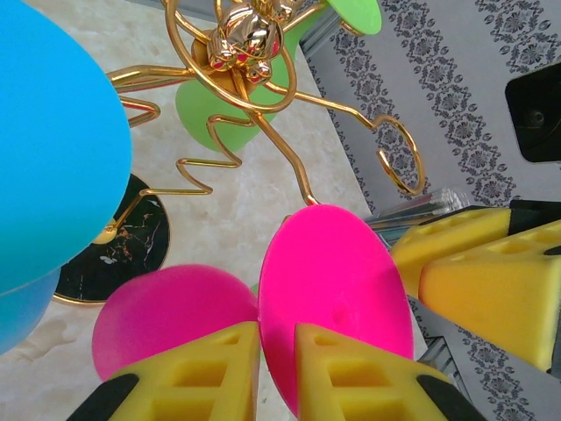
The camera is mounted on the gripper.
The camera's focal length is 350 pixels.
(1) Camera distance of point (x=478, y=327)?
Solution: 11.0 centimetres
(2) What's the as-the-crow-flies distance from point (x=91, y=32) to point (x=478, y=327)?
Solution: 53.3 centimetres
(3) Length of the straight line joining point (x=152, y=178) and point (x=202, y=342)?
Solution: 38.7 centimetres
